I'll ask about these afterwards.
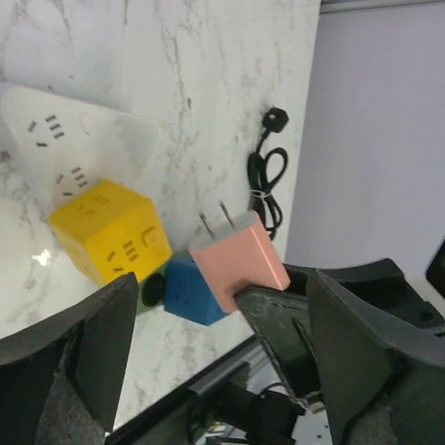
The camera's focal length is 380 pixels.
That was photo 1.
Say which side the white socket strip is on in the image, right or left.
left
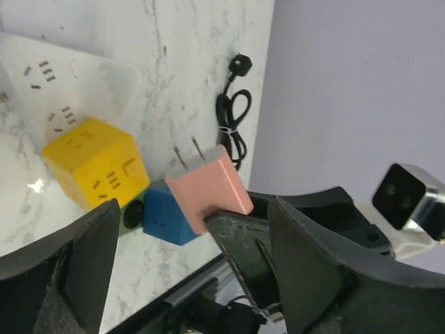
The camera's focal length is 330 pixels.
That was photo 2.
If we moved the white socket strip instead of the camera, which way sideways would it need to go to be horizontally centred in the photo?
right
